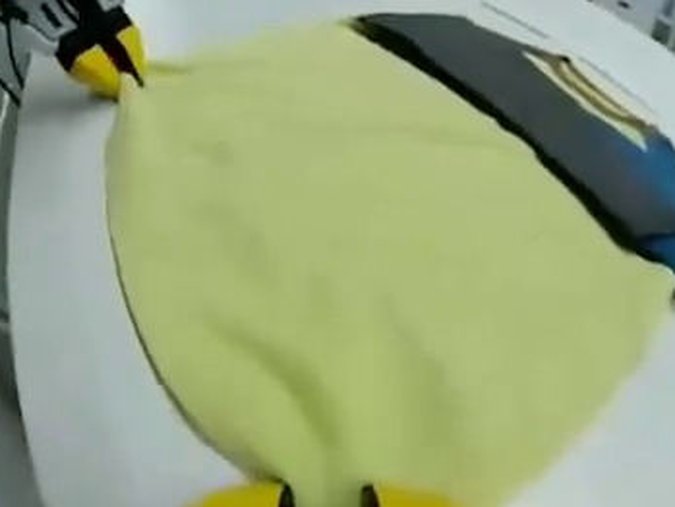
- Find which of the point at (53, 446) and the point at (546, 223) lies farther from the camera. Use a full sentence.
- Of the point at (53, 446) and the point at (546, 223), the one sitting further away is the point at (546, 223).
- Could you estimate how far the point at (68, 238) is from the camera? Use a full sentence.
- Measured from the camera, the point at (68, 238) is 17.0 cm away.
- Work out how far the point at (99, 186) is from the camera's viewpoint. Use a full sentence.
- As far as I can tell, the point at (99, 186) is 19.4 cm from the camera.
